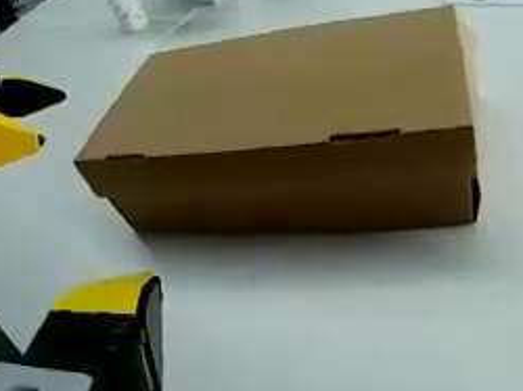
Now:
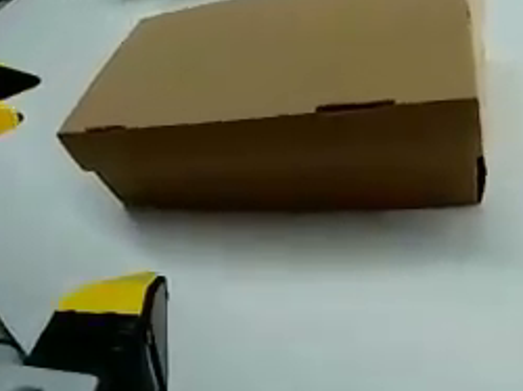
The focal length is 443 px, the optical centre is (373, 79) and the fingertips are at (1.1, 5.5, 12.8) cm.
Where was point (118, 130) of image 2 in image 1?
[136, 158]
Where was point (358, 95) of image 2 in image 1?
[367, 125]
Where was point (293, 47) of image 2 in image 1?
[302, 83]
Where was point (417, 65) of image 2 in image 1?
[418, 99]
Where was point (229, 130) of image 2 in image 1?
[243, 159]
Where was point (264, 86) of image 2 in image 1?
[277, 119]
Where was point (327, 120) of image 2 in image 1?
[334, 148]
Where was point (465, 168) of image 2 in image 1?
[460, 191]
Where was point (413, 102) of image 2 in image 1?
[417, 130]
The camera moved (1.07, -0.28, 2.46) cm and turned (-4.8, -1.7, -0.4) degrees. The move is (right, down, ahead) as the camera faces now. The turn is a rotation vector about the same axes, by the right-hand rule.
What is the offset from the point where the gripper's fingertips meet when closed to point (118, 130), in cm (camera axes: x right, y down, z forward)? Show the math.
Match in image 1: (136, 158)
Lens distortion: too large to triangulate
Depth by eye ≈ 25.1 cm
Right of the camera ≈ -16.4 cm
Down from the camera ≈ 3.3 cm
Offset = (right, down, depth) − fingertips = (-16.4, 3.3, 25.1) − (1.1, 5.5, 12.8) = (-17.5, -2.2, 12.3) cm
Would the fingertips close on that exact spot? no
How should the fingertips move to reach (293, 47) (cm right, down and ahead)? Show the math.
Match in image 1: (302, 83)
Lens distortion: small
With the camera's turn undone = (302, 83) rotated by (4.8, 1.7, 0.4) degrees = (315, 45)
Shift in x = 315 − 293 = 22 px
Pixels from centre = 315 − 373 = -58 px
Depth = (focal length × move right − pixels from centre × move ahead) ÷ shift = (443 × 1.07 − (-58) × 2.46) ÷ 22 = (474.01 − (-142.68)) ÷ 22 = 616.69 ÷ 22 = 28.0 cm
Right of the camera = (x − centre x) × depth ÷ focal length = (293 − 373) × 28.0 ÷ 443 = -5.1 cm
Down from the camera = (y − centre y) × depth ÷ focal length = (47 − 79) × 28.0 ÷ 443 = -2.0 cm
Offset = (right, down, depth) − fingertips = (-5.1, -2.0, 28.0) − (1.1, 5.5, 12.8) = (-6.2, -7.5, 15.2) cm
Would the fingertips close on that exact spot? no
